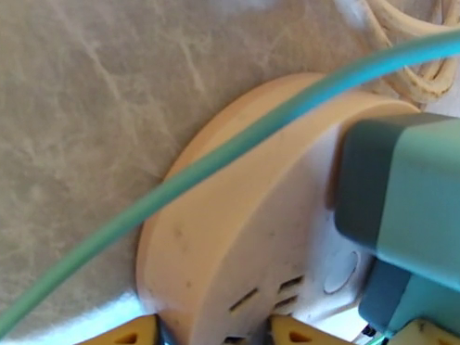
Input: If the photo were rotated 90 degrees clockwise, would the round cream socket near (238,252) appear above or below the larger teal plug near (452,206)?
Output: above
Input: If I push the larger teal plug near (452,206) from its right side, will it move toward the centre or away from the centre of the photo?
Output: toward the centre
